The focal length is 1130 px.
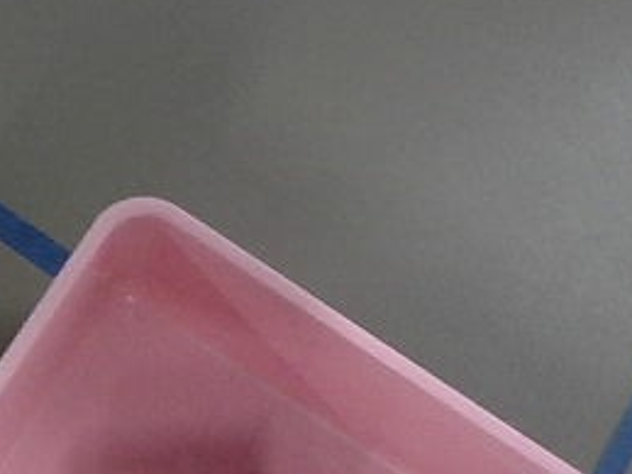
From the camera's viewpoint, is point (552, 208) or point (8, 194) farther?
point (552, 208)

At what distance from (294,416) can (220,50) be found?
0.126 meters

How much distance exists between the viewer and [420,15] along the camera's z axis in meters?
0.402

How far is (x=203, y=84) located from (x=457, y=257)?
4.11 inches

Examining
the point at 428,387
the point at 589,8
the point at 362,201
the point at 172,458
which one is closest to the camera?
the point at 428,387

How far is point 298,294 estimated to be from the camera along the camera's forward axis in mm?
272

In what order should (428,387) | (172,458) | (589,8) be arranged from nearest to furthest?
(428,387) < (172,458) < (589,8)

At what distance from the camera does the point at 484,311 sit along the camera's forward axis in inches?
15.31

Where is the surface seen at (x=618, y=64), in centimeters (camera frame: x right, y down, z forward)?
(10.8, -6.2, 41.5)

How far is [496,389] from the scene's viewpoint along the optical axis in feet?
1.263

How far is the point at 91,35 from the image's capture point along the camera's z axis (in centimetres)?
37.6

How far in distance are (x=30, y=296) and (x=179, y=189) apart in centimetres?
6.0

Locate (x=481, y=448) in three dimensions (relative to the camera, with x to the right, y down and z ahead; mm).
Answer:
(42, 54, 295)

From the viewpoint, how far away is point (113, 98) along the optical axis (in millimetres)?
374

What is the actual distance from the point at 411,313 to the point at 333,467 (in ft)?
0.189

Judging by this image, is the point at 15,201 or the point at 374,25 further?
the point at 374,25

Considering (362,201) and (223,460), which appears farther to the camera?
(362,201)

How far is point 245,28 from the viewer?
38.8 cm

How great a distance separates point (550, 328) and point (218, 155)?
0.416ft

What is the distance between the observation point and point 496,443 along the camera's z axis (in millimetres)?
285

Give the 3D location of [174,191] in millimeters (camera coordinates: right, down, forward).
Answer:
(-47, -15, 373)

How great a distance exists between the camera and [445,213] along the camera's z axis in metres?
0.392

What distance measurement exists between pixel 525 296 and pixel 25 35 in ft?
0.626
